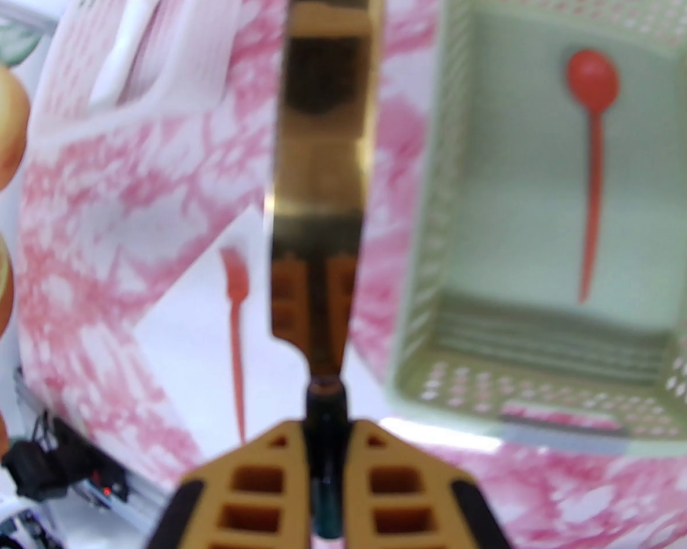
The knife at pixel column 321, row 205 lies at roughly 0.064 meters from the camera.
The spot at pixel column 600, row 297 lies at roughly 0.216 meters from the camera.
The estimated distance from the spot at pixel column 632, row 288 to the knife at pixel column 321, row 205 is 0.249 meters.
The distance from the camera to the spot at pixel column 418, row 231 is 0.178 meters.
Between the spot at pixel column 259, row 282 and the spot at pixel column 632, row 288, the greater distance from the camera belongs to the spot at pixel column 259, row 282.
